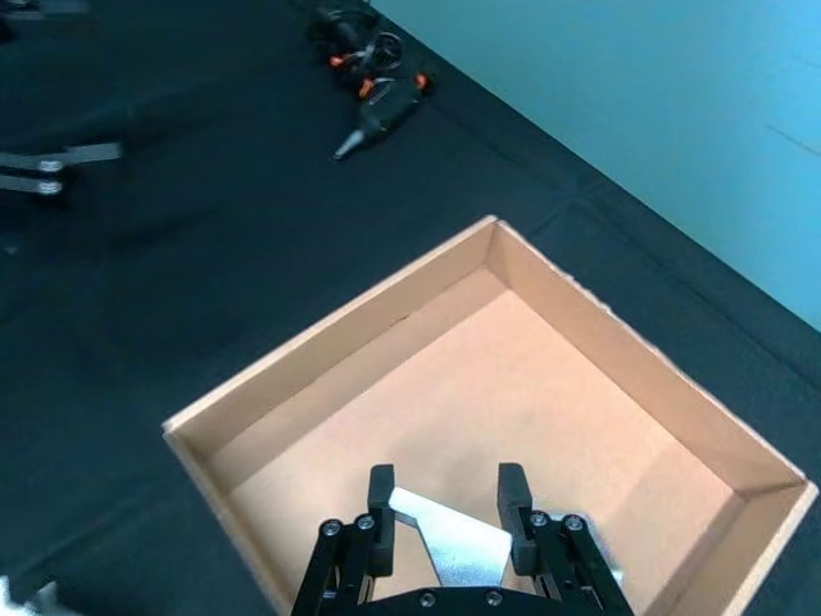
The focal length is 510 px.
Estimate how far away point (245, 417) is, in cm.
24.5
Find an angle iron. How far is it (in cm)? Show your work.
Position in the image: (443, 540)
Opposite edges: (433, 568), (457, 511)
Size in the image = sqrt((457 - 433)^2 + (568 - 511)^2) = 62 px
Actual size ≈ 1.6 cm
Distance = focal length * actual size / size in the image = 510 * 1.6 / 62 = 13.2 cm
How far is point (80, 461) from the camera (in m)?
0.238
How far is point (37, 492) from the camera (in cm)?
22.9
